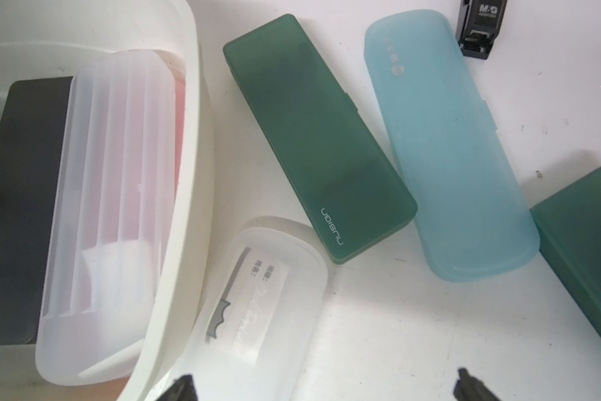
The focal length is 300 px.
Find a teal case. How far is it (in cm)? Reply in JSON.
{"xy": [358, 204], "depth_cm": 20.9}
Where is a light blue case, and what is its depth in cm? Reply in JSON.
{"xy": [477, 229], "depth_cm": 20.7}
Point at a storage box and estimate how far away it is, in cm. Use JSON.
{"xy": [14, 32], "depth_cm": 24.0}
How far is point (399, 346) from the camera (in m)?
0.20
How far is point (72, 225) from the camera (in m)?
0.20
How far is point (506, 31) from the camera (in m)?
0.27
